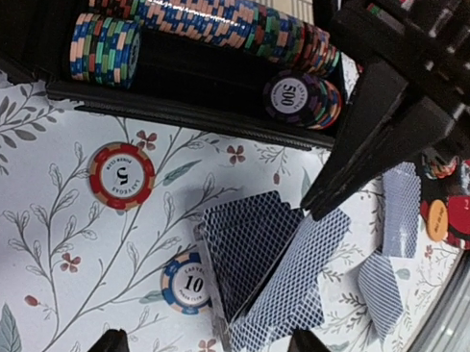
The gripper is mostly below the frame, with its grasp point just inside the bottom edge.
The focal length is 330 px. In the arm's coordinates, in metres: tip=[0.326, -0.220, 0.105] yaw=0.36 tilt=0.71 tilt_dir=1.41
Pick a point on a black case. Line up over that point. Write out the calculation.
Black case: at (191, 116)
Going straight down, the gripper lands at: (143, 290)
Offset right in the picture ~ 0.021 m
Offset up in the picture ~ 0.100 m
Picture right, in the arm's axes = (cos(yaw), sin(yaw)) = (cos(0.36), sin(0.36)) = (0.936, 0.352)
Picture up, in the arm's axes = (-sin(yaw), cos(yaw)) = (-0.352, 0.936)
Move = offset right * picture right + offset up * picture up = 0.021 * (0.936, 0.352) + 0.100 * (-0.352, 0.936) = (-0.016, 0.101) m
Goal = tip + move = (0.326, -0.220) + (-0.016, 0.101) = (0.310, -0.119) m
Distance to move = sqrt((-0.016)**2 + 0.101**2) = 0.102 m
Already lined up (within 0.02 m)? 0.102 >= 0.02, so no
